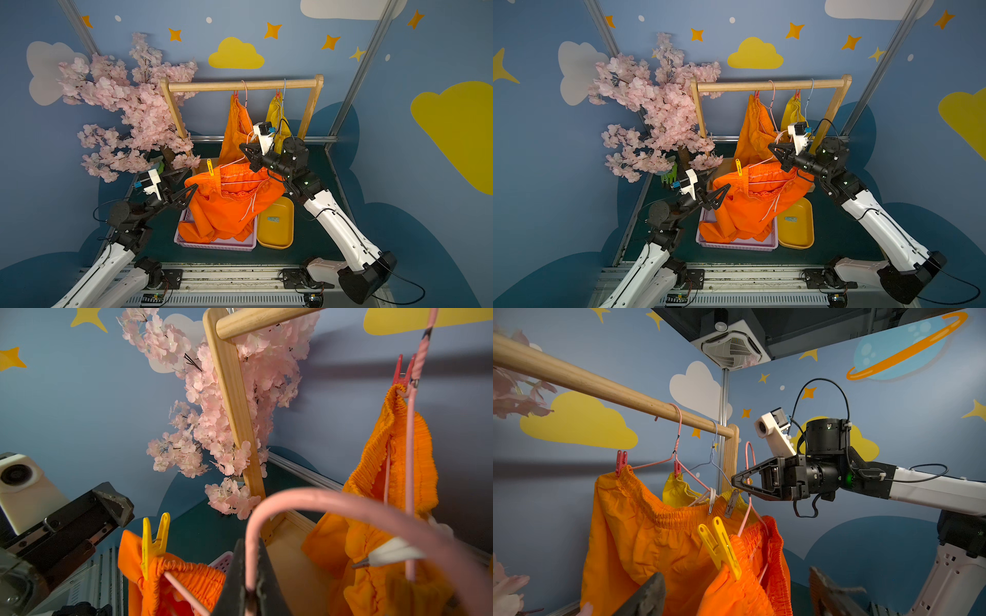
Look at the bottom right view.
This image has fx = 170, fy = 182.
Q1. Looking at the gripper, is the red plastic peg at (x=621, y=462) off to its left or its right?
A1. The side of the gripper that the red plastic peg at (x=621, y=462) is on is the left.

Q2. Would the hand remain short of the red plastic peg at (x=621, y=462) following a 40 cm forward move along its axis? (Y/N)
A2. N

